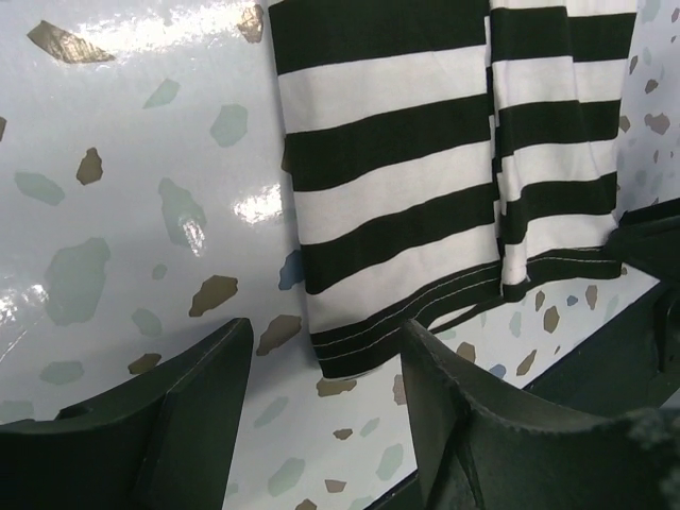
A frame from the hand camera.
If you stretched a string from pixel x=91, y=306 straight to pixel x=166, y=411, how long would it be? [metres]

0.067

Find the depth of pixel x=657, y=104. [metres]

0.250

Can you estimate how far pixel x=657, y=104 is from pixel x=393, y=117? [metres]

0.198

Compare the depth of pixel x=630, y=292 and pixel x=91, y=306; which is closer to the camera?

pixel x=91, y=306

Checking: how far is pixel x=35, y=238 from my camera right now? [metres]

0.114

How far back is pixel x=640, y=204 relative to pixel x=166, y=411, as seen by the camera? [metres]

0.192

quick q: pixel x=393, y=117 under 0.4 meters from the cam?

yes

